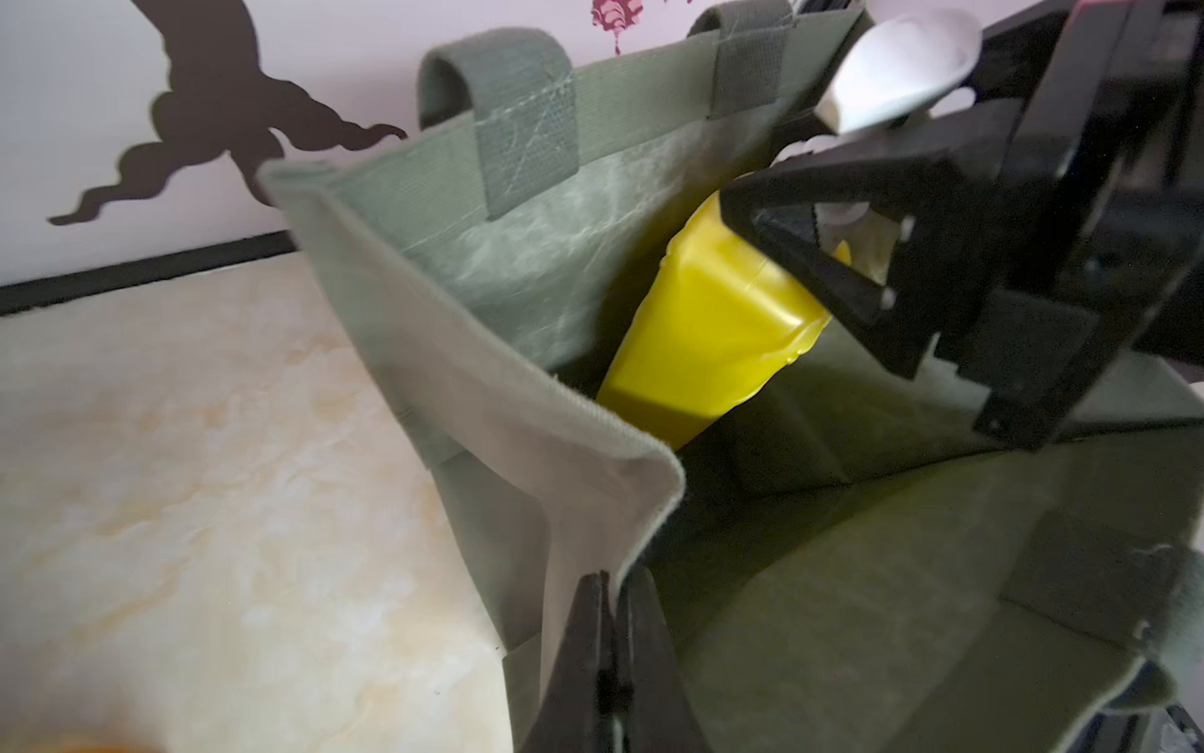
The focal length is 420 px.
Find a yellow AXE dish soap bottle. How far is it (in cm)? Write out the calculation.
Position in the image: (729, 317)
Edge pixels: (650, 290), (750, 397)
Span in pixels = √((750 − 650)² + (397 − 290)²) = 146 px
Actual span ≈ 6.3 cm
Distance from the camera = focal length × actual span / span in pixels = 420 × 6.3 / 146 = 18.1 cm
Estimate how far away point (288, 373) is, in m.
0.33
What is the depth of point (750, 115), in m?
0.16
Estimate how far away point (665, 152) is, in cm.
14.9
